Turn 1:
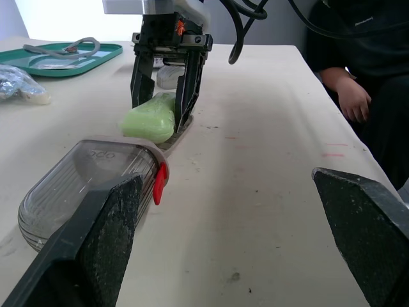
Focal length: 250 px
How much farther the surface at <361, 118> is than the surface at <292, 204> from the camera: six hundred twenty-seven millimetres.
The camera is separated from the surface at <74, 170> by one hundred sixty-five millimetres.
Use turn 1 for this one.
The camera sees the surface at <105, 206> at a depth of sixty-nine millimetres.
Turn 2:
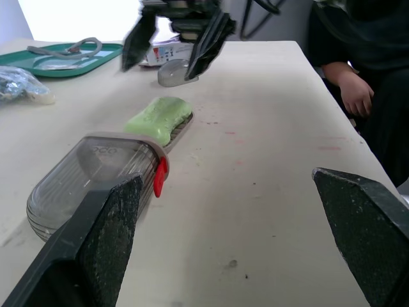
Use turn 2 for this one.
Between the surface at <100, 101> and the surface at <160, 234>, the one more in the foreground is the surface at <160, 234>.
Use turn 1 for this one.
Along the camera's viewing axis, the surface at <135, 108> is two hundred seventeen millimetres out.
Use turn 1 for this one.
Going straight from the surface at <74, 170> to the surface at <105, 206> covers one hundred thirteen millimetres.
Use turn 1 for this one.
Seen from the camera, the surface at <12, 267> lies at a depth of one hundred forty-eight millimetres.
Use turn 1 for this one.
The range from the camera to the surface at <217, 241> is one hundred fifty-four millimetres.
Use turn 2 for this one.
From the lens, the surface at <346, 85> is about eight hundred thirty-one millimetres away.
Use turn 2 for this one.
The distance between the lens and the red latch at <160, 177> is one hundred seventy-seven millimetres.
